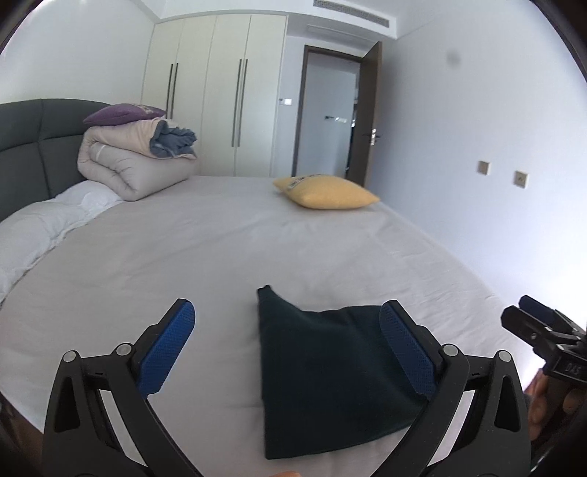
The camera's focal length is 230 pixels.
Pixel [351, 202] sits 115 cm from the camera.
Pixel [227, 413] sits 27 cm from the camera.
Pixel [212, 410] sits 27 cm from the camera.
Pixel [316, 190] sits 109 cm from the camera.
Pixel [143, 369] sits 6 cm from the camera.
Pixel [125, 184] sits 95 cm from the camera.
